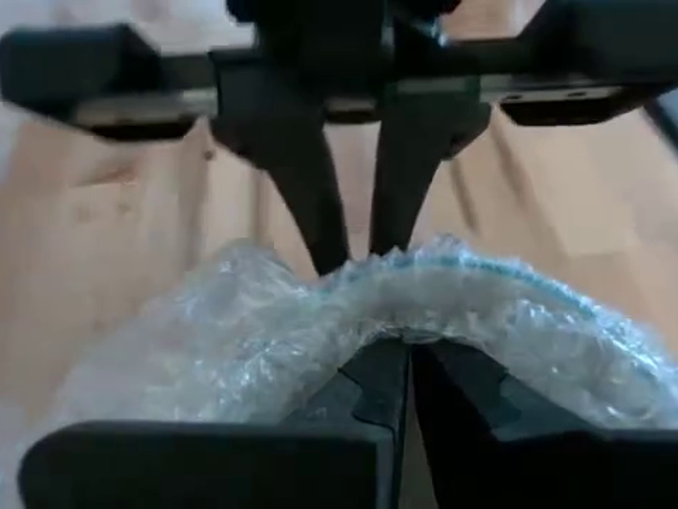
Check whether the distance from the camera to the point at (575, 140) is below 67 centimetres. yes
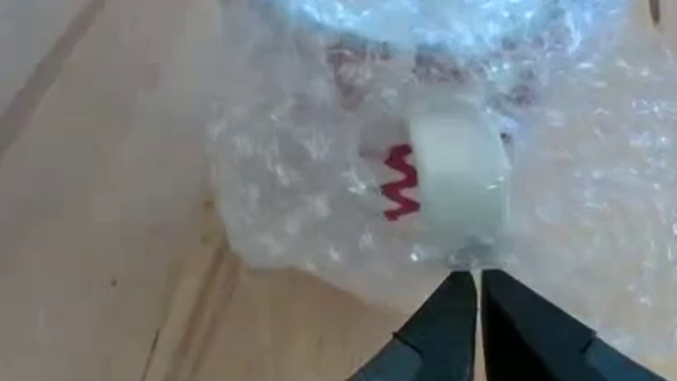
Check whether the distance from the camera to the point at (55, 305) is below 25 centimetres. yes
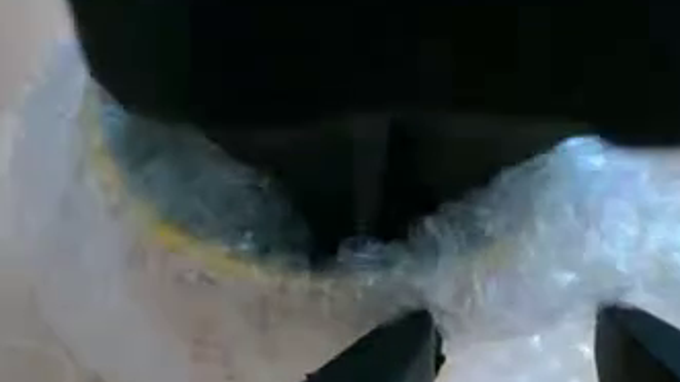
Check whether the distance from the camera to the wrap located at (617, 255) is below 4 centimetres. no
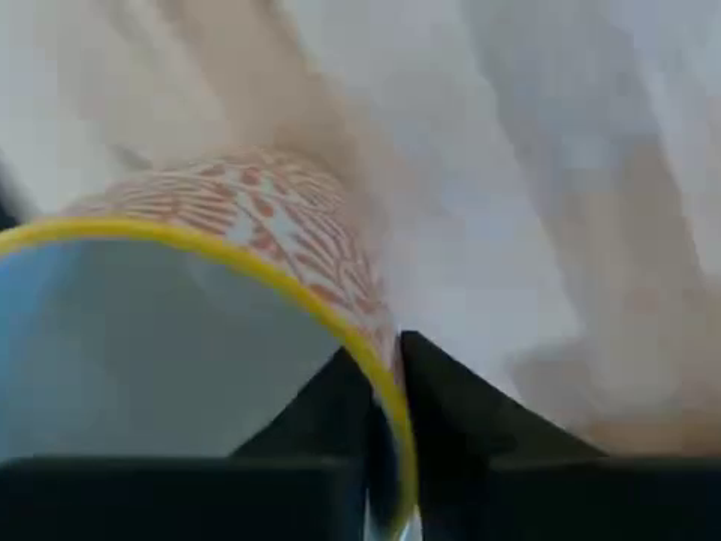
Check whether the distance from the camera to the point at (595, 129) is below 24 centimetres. yes
